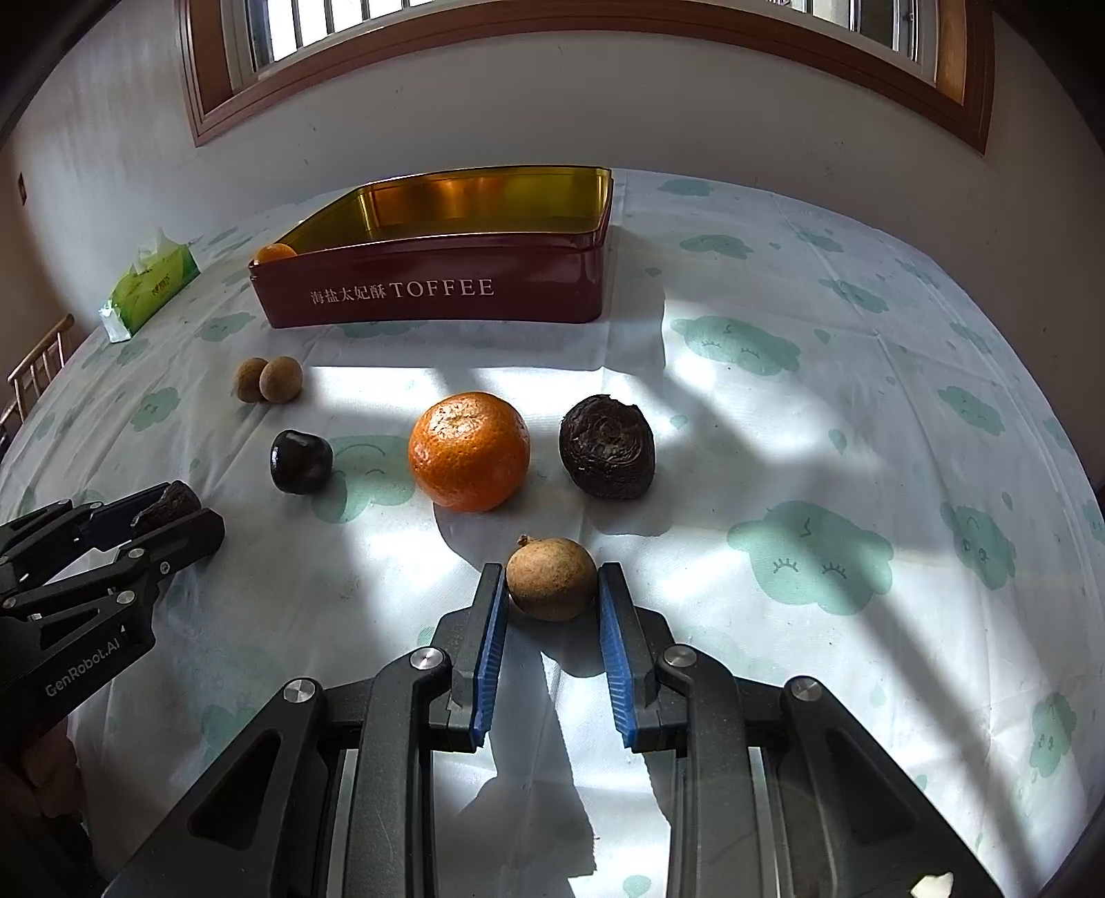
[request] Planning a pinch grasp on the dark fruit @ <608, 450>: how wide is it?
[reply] 0.032 metres.
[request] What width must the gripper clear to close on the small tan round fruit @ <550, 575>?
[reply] 0.025 metres.
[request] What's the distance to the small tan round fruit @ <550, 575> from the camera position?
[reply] 0.109 metres.
